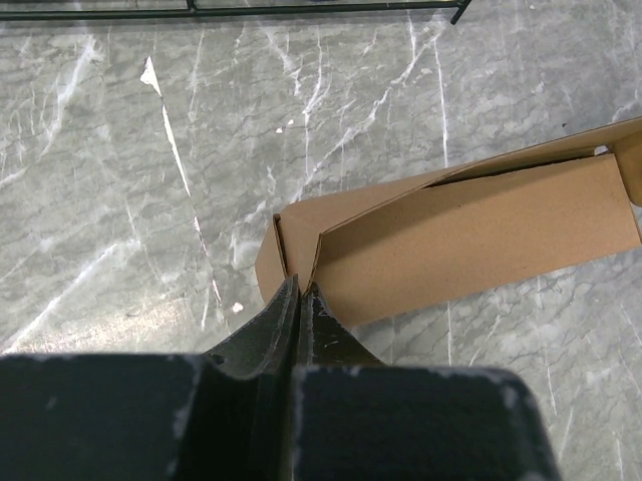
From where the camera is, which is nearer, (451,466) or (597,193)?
(451,466)

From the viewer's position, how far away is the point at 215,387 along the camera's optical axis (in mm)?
40

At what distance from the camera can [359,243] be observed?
166 mm

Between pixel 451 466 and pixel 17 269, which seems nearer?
pixel 451 466

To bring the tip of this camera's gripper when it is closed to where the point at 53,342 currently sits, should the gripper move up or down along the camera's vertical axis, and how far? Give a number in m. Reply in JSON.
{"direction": "down", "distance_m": 0.036}

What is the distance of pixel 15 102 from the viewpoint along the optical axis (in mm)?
232

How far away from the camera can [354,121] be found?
0.282 meters

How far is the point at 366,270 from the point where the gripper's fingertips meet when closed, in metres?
0.031

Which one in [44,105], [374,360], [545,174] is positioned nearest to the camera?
[374,360]

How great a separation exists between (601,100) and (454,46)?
0.145 meters

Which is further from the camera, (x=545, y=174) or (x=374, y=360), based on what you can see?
(x=545, y=174)

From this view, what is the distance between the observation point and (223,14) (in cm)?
26.6

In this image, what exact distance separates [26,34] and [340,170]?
21.5 cm

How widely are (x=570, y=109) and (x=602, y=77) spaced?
5.7 cm

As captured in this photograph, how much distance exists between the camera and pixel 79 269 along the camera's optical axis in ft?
0.721

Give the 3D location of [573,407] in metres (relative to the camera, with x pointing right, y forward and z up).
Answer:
(0.175, 0.269, -0.114)

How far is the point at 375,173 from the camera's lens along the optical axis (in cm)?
27.6

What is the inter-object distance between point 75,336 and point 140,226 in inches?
2.72

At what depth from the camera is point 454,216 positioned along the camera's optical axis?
0.177 m

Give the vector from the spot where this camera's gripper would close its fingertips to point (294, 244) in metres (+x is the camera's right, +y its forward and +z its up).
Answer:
(-0.004, 0.002, 0.017)

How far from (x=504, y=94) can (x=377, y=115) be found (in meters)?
0.117

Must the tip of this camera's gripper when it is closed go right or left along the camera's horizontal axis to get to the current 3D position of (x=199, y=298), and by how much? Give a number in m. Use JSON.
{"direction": "left", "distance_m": 0.065}

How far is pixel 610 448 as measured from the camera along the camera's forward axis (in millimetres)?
268

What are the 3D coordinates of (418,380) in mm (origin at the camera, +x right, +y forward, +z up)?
(8, 33, -12)

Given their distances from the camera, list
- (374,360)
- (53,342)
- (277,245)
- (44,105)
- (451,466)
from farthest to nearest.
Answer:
(44,105) > (53,342) > (277,245) > (374,360) > (451,466)

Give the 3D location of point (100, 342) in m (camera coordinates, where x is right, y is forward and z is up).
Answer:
(-0.120, 0.214, -0.054)
